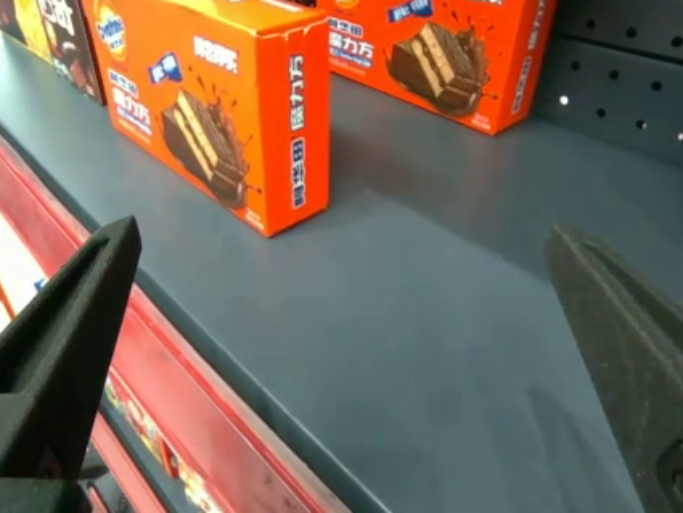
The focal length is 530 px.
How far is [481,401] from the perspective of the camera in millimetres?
202

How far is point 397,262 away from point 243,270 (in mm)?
73

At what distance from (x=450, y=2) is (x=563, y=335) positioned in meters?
0.216

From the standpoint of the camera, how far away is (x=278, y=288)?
0.238 meters

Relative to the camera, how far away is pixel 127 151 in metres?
0.323

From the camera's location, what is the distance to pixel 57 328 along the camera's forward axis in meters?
0.086

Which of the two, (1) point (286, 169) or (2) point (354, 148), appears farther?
(2) point (354, 148)

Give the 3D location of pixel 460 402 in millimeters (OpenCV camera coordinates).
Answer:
(44, 54, 201)

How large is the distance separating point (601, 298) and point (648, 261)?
0.649ft

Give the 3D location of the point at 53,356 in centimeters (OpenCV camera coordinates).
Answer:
(-4.4, 1.5, 7.8)

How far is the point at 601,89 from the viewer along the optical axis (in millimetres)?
349

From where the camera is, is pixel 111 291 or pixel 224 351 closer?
pixel 111 291

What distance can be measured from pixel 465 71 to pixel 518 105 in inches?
1.70

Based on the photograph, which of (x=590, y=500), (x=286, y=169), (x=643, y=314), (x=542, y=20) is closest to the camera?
(x=643, y=314)

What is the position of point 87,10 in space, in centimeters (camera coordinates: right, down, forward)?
(-14.8, -14.3, 29.9)

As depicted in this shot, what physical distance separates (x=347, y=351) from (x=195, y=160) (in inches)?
5.33

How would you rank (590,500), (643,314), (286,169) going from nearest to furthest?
1. (643,314)
2. (590,500)
3. (286,169)

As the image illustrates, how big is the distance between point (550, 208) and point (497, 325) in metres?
0.100

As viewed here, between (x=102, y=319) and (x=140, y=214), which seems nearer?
(x=102, y=319)

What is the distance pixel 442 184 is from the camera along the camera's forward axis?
0.310 m

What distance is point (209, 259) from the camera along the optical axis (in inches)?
9.82

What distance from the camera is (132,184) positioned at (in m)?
0.297

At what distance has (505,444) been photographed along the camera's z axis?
0.190 m
